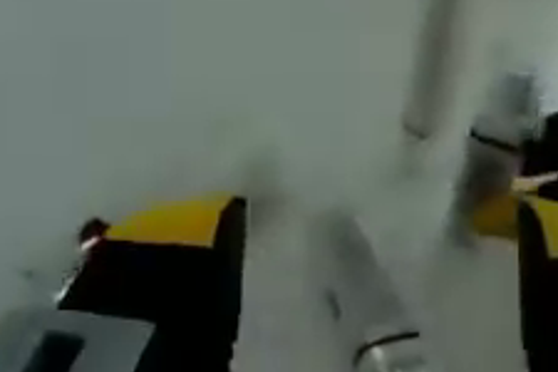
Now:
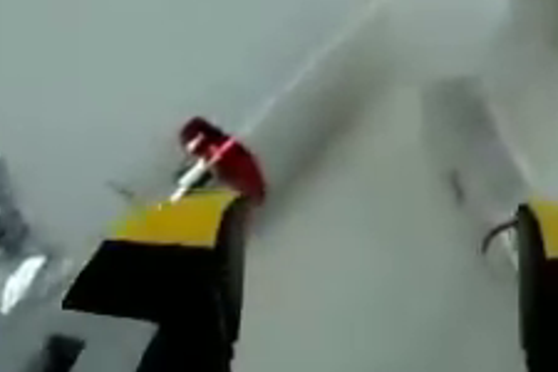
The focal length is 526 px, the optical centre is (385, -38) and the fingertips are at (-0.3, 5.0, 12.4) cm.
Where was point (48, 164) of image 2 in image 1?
out of view
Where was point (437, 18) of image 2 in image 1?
[327, 154]
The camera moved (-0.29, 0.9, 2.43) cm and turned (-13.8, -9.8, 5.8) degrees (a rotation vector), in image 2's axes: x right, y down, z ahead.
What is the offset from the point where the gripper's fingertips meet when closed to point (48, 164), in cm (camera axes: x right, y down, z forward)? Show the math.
Match in image 1: out of view, so can't triangulate
Depth by eye ≈ 22.1 cm
Right of the camera ≈ -17.8 cm
Down from the camera ≈ 10.7 cm
Offset = (right, down, depth) − fingertips = (-17.8, 10.7, 22.1) − (-0.3, 5.0, 12.4) = (-17.5, 5.7, 9.7) cm
Is that point where the fingertips would close? no
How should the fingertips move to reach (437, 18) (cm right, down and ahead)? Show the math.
Match in image 1: (327, 154)
Lens distortion: small
With the camera's turn undone = (327, 154) rotated by (13.8, 9.8, -5.8) degrees = (431, 19)
Disparity in x = 431 − 437 = -6 px, too small to triangulate
Depth by eye ≈ 32.0 cm
Right of the camera = (x − centre x) × depth / focal length = (437 − 385) × 32.0 / 526 = 3.2 cm
Down from the camera = (y − centre y) × depth / focal length = (18 − (-38)) × 32.0 / 526 = 3.4 cm
Offset = (right, down, depth) − fingertips = (3.2, 3.4, 32.0) − (-0.3, 5.0, 12.4) = (3.5, -1.6, 19.6) cm
Is that point where the fingertips would close? no
